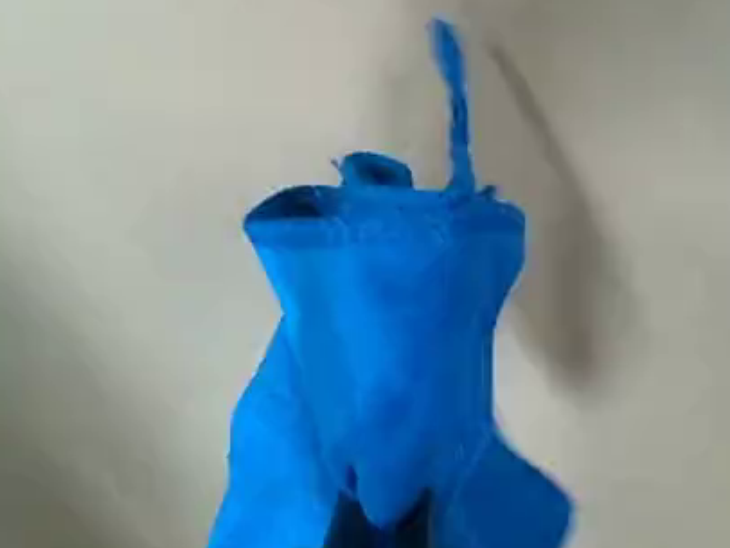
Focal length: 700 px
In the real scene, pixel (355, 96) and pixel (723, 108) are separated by 13.0 cm, point to point.
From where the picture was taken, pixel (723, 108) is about 23.0 cm away.
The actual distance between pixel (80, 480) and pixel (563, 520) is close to 25.5 cm.
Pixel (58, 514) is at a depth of 34.4 cm.
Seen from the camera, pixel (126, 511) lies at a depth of 33.4 cm.
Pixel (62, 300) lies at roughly 30.9 cm from the camera.
